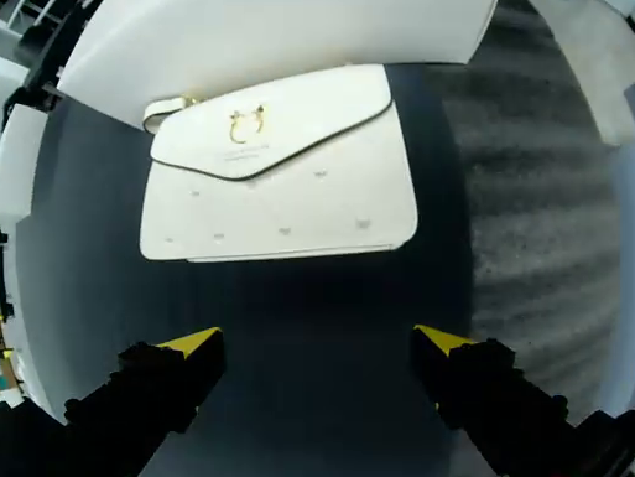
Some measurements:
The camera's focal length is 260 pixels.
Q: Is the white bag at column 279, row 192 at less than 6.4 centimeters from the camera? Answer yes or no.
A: No
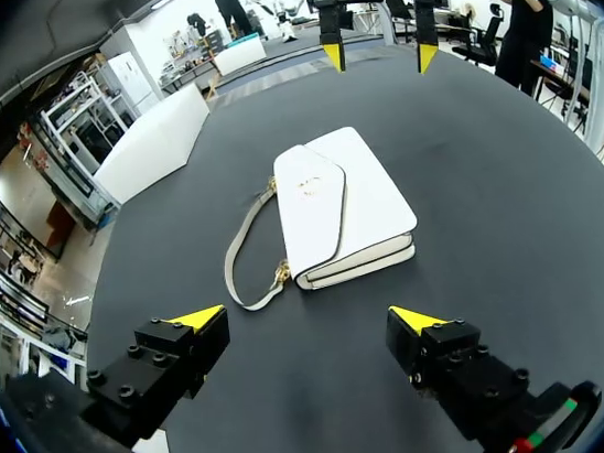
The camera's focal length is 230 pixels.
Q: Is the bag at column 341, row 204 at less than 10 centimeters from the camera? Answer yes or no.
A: No
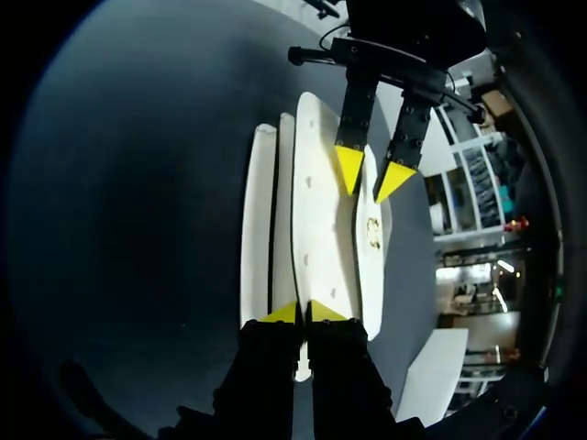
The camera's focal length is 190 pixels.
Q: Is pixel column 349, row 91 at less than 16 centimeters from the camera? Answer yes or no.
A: Yes
